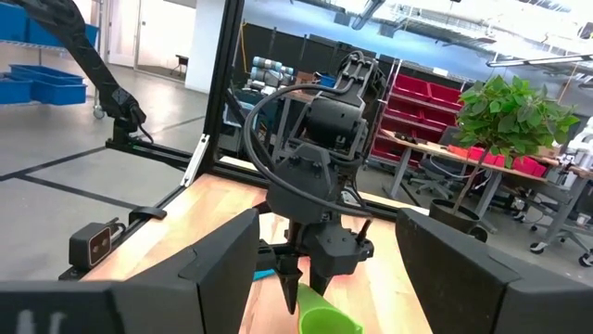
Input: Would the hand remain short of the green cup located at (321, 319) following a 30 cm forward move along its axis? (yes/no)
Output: No
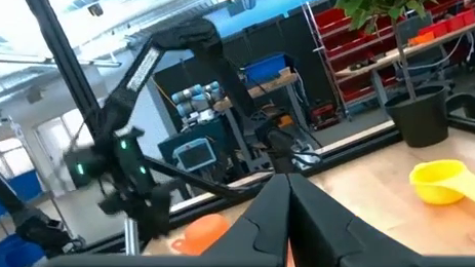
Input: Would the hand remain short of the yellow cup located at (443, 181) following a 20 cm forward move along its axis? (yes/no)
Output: Yes
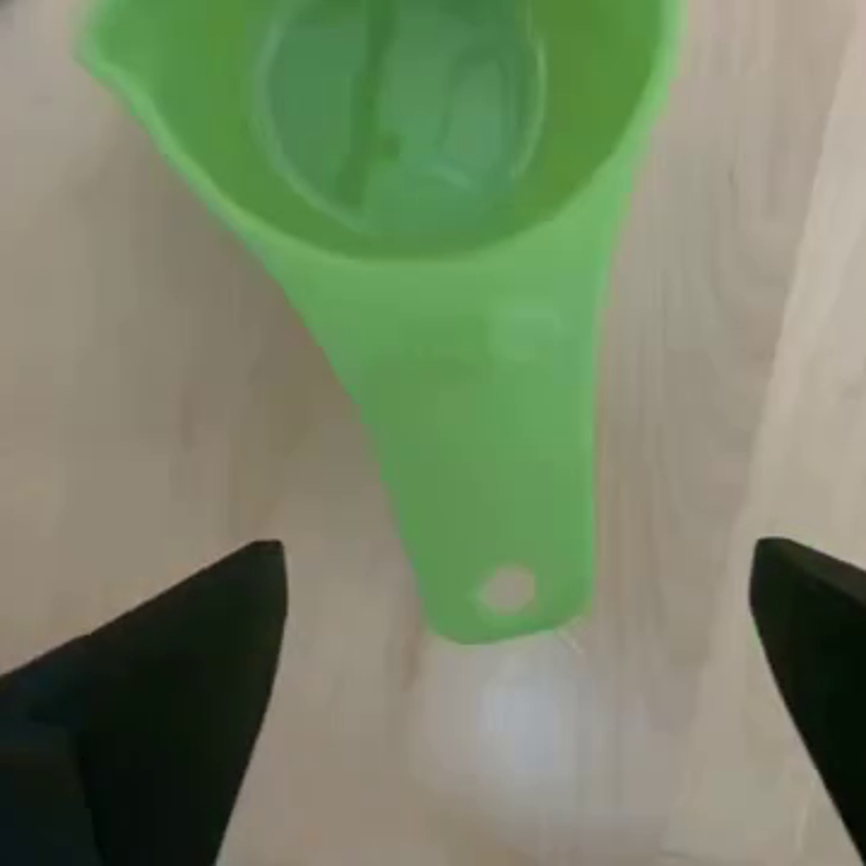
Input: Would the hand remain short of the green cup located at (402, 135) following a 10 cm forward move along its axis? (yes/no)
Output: No
